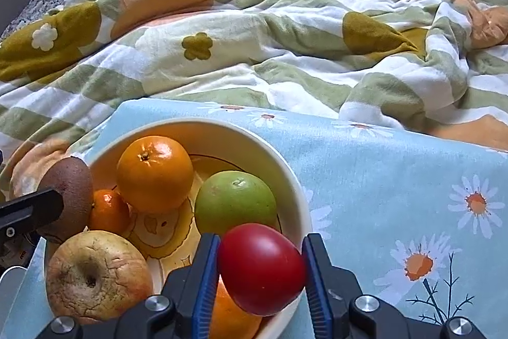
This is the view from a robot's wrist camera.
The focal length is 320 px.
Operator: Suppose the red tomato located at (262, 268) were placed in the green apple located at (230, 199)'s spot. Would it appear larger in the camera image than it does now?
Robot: No
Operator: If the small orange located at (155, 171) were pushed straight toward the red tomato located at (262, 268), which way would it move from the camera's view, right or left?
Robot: Right
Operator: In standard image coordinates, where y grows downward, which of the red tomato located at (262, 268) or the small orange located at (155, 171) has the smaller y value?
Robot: The small orange
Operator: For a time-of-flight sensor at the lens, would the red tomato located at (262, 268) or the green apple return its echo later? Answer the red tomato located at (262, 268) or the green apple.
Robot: The green apple
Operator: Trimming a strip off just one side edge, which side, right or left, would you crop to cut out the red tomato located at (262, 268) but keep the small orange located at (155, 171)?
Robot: Right
